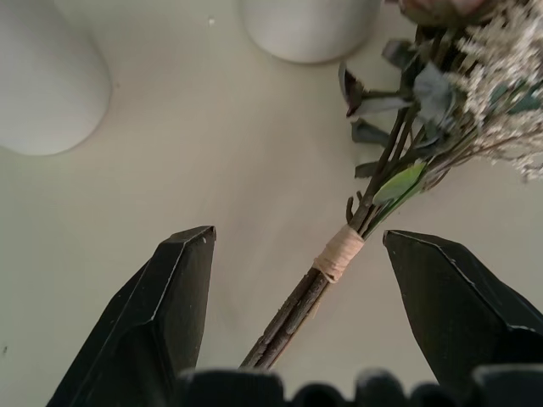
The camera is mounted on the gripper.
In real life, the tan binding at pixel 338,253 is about 2 cm long.
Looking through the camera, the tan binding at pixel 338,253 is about 14 cm away.
